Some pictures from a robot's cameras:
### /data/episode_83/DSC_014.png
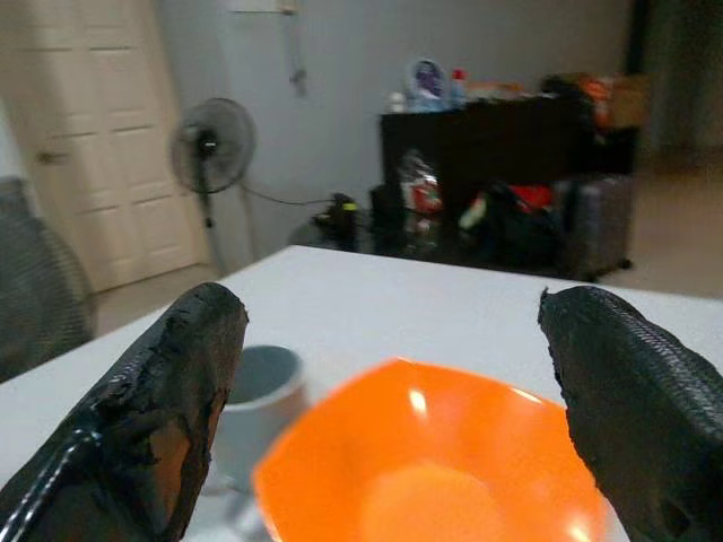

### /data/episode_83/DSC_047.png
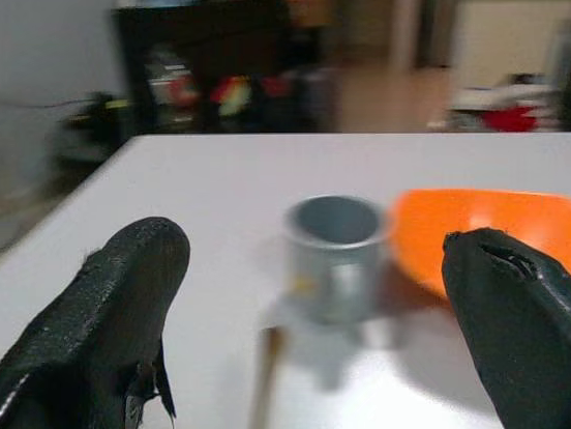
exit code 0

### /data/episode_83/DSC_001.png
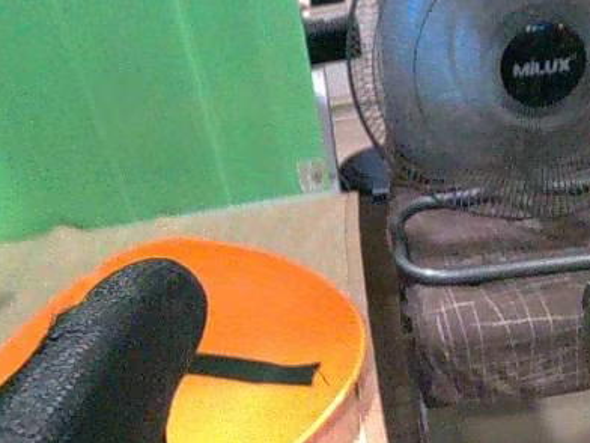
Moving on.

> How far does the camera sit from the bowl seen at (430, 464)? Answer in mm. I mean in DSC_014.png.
That's 376 millimetres.
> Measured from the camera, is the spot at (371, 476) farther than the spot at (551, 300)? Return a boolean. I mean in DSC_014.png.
true
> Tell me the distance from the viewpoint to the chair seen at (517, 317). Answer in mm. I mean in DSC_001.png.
That's 743 millimetres.
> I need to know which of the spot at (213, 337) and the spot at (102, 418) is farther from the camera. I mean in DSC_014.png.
I think the spot at (213, 337).
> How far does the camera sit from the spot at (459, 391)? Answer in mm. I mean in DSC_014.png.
406 millimetres or so.
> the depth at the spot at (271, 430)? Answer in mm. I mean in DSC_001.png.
Maybe 301 millimetres.
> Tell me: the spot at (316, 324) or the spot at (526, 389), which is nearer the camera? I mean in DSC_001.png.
The spot at (316, 324).
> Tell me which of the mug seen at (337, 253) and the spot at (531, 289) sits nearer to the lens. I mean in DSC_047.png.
The closer one is the spot at (531, 289).
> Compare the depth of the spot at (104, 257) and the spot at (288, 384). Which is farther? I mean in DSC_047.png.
My answer is the spot at (288, 384).
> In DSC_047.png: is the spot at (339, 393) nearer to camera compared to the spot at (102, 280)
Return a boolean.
false
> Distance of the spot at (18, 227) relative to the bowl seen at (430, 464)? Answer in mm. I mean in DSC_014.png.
Around 816 millimetres, point to point.
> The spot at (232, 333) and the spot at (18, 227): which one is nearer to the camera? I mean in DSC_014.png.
Going with the spot at (232, 333).
